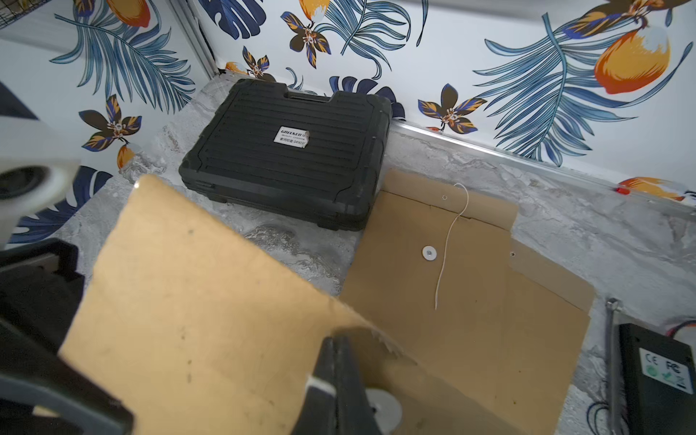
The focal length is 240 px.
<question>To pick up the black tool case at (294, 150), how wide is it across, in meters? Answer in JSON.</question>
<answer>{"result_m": 0.257}</answer>
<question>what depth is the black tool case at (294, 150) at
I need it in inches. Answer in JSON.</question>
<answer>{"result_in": 17.9}</answer>
